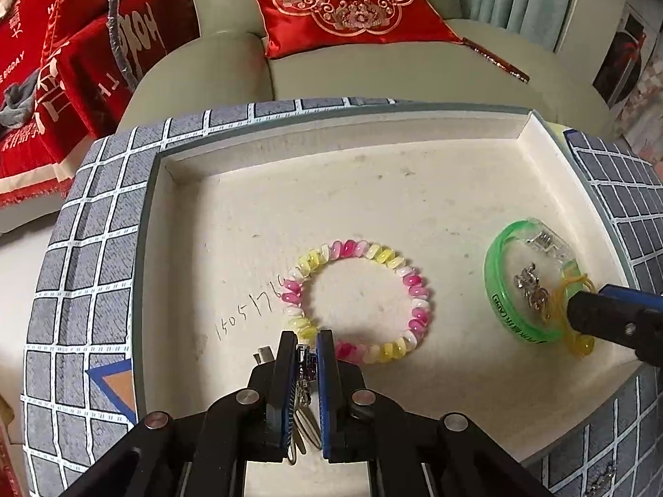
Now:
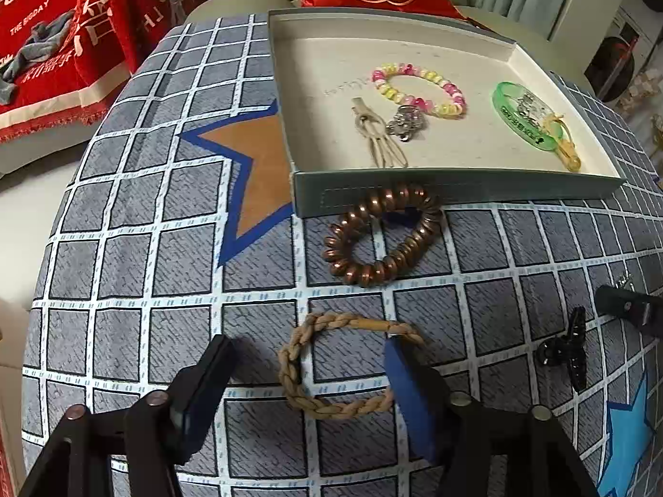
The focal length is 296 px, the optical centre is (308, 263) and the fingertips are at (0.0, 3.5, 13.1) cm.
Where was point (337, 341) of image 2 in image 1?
out of view
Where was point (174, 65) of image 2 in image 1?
[83, 227]
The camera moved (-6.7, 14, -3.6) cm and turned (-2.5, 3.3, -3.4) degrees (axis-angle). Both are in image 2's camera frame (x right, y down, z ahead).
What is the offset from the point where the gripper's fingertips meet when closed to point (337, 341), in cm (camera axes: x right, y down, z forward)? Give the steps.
Match in image 1: out of view, so can't triangulate
Depth: about 12.5 cm
Right of the camera = (x - centre x) * depth / focal length = (337 - 308) * 12.5 / 296 = 1.2 cm
Down from the camera = (y - centre y) * depth / focal length = (341 - 263) * 12.5 / 296 = 3.3 cm
From the fingertips = (right, down, depth) - fingertips = (1.2, 3.3, 12.5) - (0.0, 3.5, 13.1) = (1.2, -0.2, -0.6) cm
Would closing now pinch that exact spot? yes
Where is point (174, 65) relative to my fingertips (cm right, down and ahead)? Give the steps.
Match in image 1: (83, 227)
Lens distortion: too large to triangulate
Depth: about 21.3 cm
Right of the camera: about -12.7 cm
Down from the camera: about -18.9 cm
From the fingertips = (right, down, depth) - fingertips = (-12.7, -18.9, 21.3) - (0.0, 3.5, 13.1) = (-12.7, -22.4, 8.2) cm
Would closing now pinch that exact spot? no
